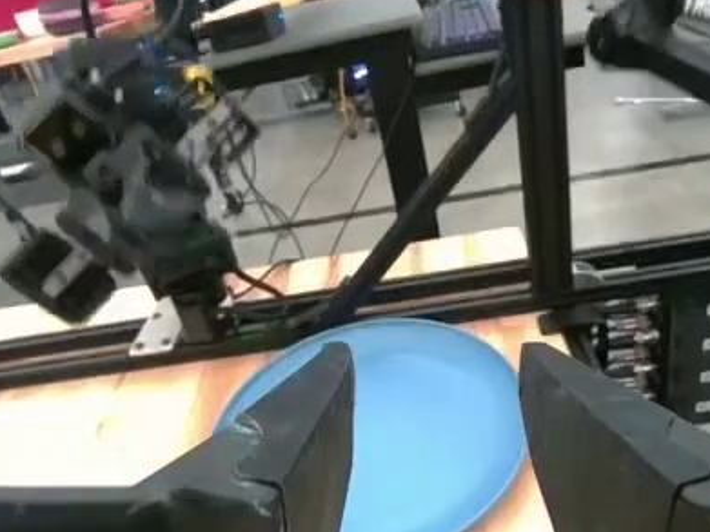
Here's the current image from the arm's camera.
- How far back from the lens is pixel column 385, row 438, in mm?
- That's 490 mm.
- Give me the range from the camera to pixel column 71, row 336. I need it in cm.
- 71.1 cm, roughly.
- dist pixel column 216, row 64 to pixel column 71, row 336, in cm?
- Best guess: 56.1 cm.
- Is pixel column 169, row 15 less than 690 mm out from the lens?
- No.
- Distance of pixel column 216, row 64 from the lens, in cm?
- Looks like 105.0 cm.
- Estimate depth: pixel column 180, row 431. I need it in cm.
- Estimated at 56.3 cm.
